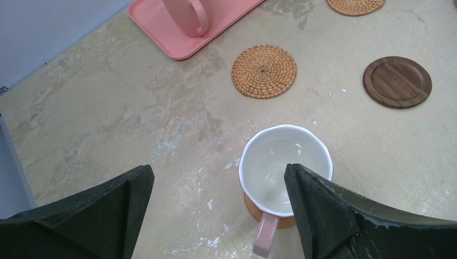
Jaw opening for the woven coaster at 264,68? 10.7 centimetres
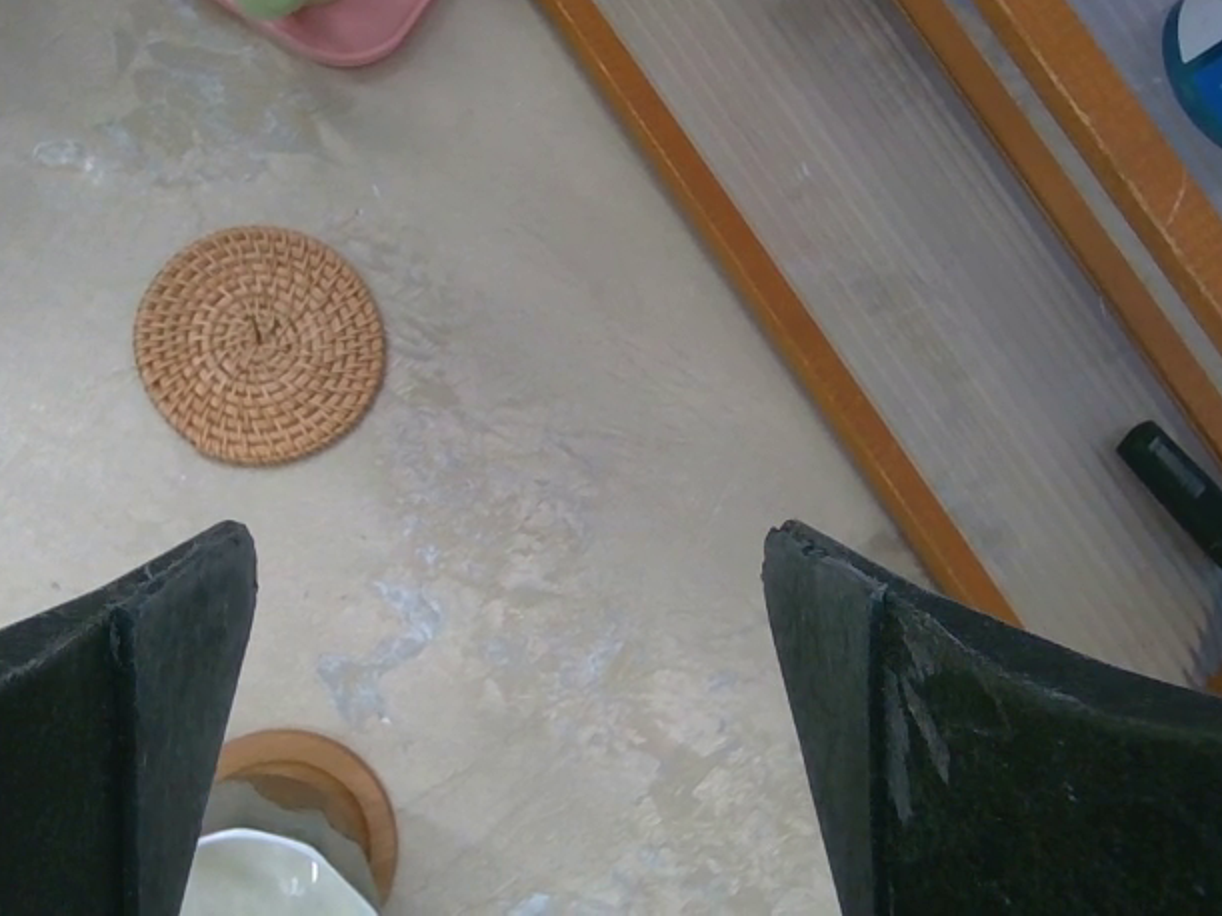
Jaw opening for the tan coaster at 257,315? 9.7 centimetres
